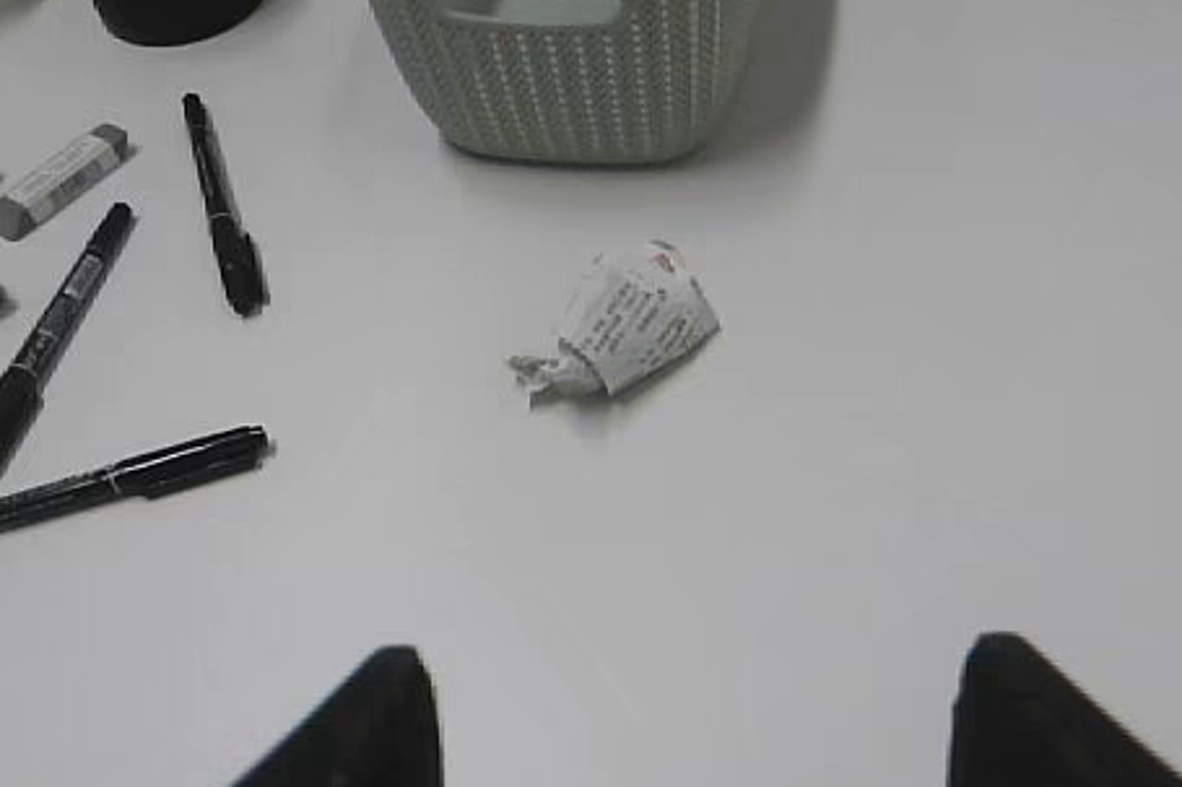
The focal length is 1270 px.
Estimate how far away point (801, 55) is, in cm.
55.1
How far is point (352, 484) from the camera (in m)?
0.422
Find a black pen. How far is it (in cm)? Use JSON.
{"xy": [235, 250], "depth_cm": 48.5}
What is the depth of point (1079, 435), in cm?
41.8
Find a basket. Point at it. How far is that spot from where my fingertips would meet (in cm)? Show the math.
Where the fingertips would meet: pixel (699, 741), depth ≈ 12.1 cm
Basket: pixel (559, 29), depth ≈ 45.4 cm
Ahead = object depth - fingertip depth = 45.4 - 12.1 = 33.3 cm
Right of the fingertips ≈ -5.3 cm
Down from the fingertips ≈ -18.3 cm
Total distance = sqrt(ahead^2 + right^2 + down^2) = sqrt(33.3^2 + (-5.3)^2 + (-18.3)^2) = 38.4 cm
